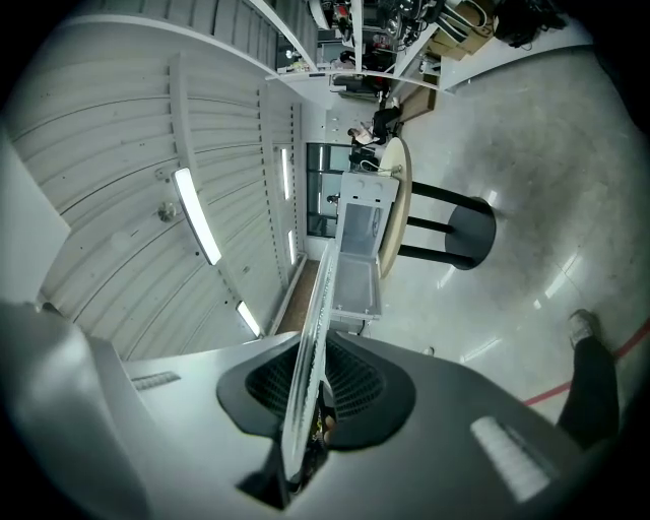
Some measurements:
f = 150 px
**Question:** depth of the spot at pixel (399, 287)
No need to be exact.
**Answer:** Its depth is about 2.4m.

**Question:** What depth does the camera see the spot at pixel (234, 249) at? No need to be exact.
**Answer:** Maybe 2.8m.

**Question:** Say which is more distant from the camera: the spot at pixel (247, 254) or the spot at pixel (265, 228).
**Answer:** The spot at pixel (265, 228) is farther.

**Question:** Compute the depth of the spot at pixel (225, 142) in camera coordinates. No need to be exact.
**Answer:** I'd say 1.9m.

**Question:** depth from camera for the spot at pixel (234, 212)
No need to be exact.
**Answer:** The camera is 2.6m from the spot at pixel (234, 212).

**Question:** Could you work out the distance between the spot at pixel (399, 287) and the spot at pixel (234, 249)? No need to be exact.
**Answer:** Roughly 3.2m.

